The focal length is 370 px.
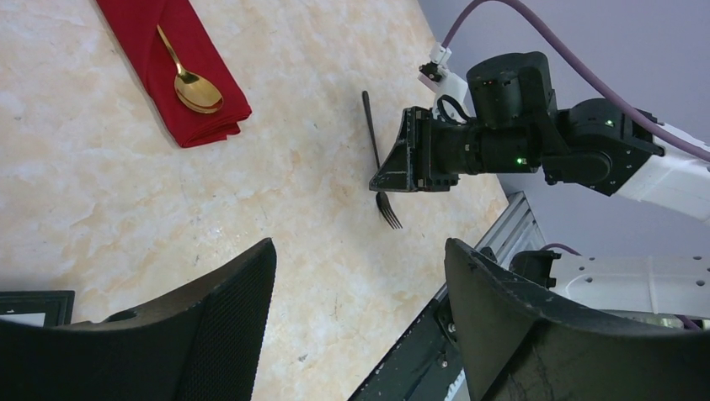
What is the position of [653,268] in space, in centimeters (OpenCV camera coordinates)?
(34.1, 7.8, 40.6)

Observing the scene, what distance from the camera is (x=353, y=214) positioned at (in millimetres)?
485

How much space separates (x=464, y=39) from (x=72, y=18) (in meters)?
0.650

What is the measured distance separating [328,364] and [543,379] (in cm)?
38.5

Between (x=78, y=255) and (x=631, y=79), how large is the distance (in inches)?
31.00

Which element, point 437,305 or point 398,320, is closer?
point 398,320

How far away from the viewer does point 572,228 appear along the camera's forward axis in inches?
30.32

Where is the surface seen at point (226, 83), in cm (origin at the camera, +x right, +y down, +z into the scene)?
(-13.8, -12.5, 39.0)

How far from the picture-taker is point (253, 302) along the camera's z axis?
11.6cm

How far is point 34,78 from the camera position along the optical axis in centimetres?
30.0

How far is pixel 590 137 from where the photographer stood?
316 mm

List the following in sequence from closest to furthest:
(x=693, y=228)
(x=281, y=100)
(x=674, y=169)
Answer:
(x=674, y=169)
(x=281, y=100)
(x=693, y=228)

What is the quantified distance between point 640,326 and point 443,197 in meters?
0.569

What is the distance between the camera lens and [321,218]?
0.452 m

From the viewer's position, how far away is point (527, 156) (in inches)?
14.06

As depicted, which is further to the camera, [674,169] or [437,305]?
[437,305]

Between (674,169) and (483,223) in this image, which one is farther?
(483,223)

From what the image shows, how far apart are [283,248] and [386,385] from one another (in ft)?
0.729

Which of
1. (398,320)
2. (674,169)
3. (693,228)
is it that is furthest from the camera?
(693,228)

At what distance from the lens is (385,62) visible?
594mm

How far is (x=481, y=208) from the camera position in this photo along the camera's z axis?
687 mm

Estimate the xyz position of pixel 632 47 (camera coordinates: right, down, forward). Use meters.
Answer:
(0.450, -0.249, 0.577)

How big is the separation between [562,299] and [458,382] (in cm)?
52.7
